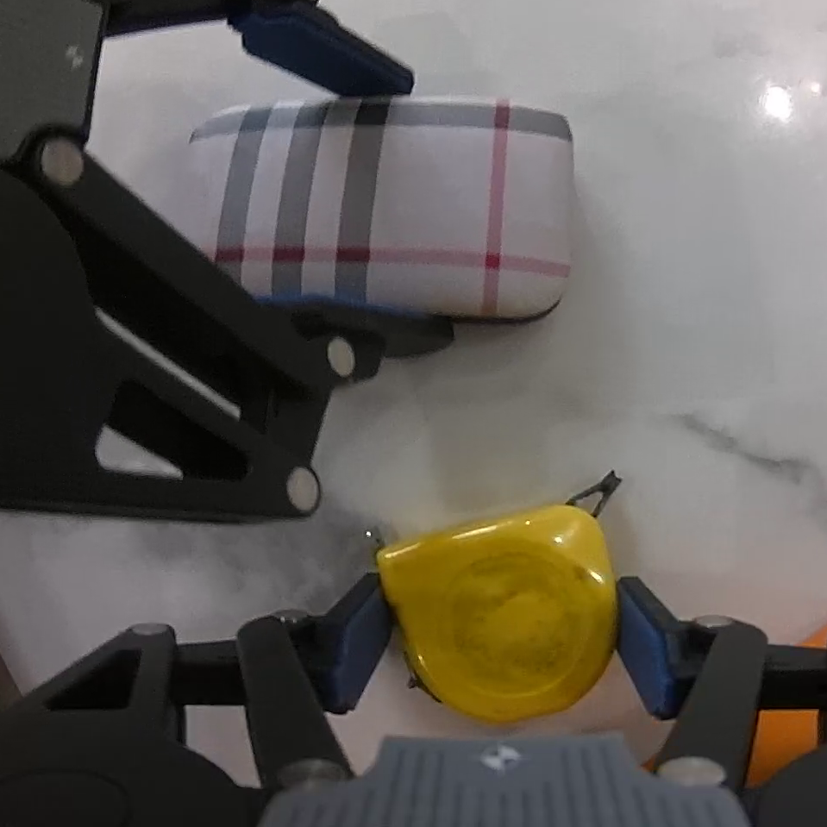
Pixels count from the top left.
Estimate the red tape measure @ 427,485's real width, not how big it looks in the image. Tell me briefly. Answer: I'd need a view that shows the red tape measure, and this one doesn't.
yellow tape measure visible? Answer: yes
